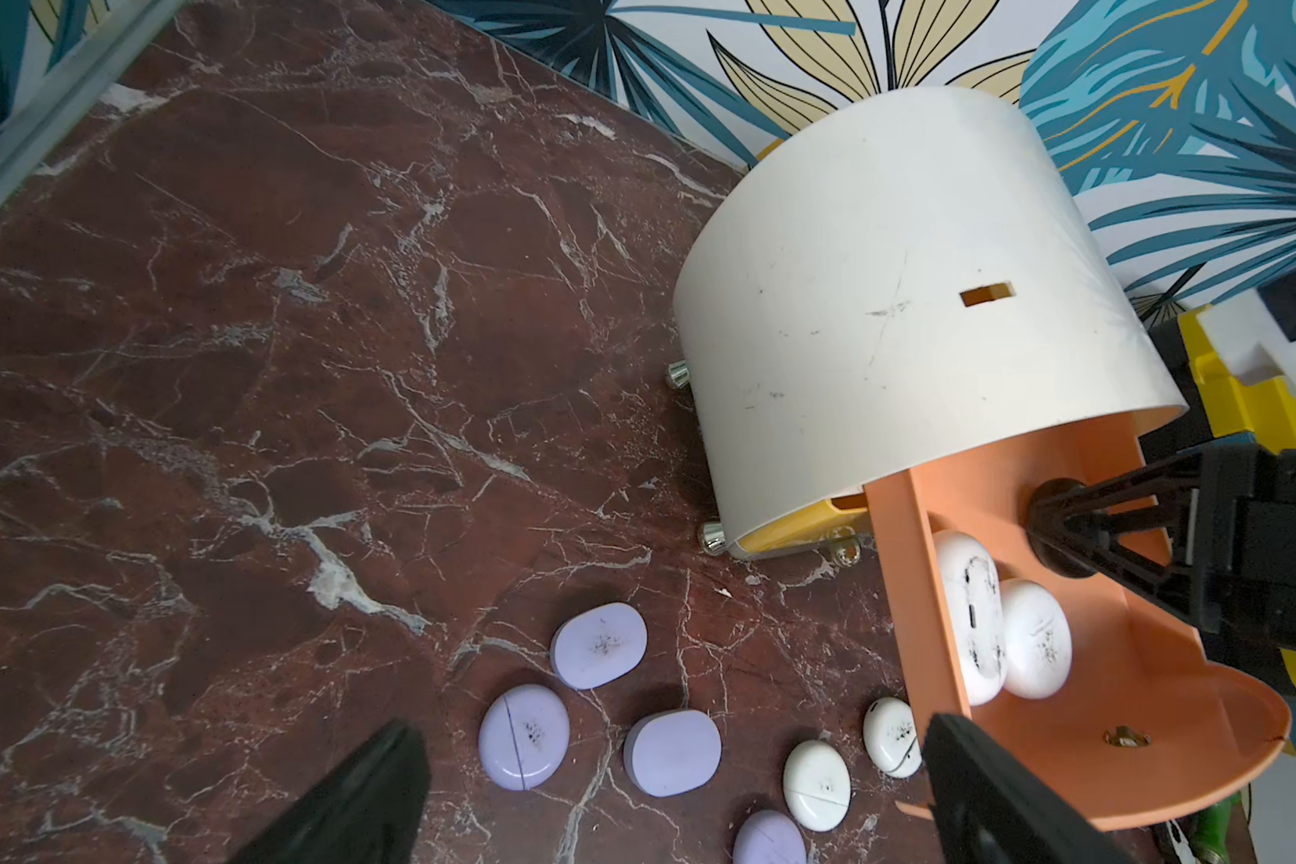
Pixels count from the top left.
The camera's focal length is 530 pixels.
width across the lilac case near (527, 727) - 0.048 m
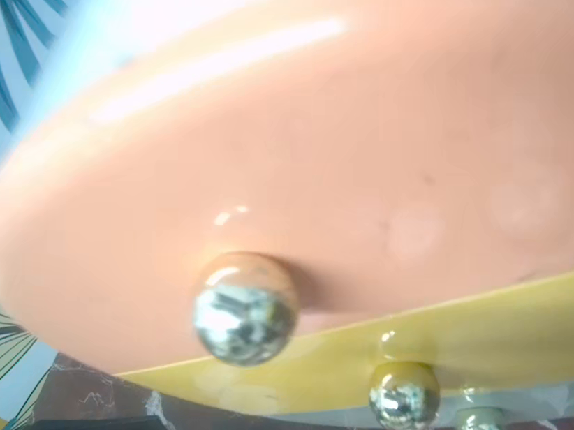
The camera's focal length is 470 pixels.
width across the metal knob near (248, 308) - 0.017 m
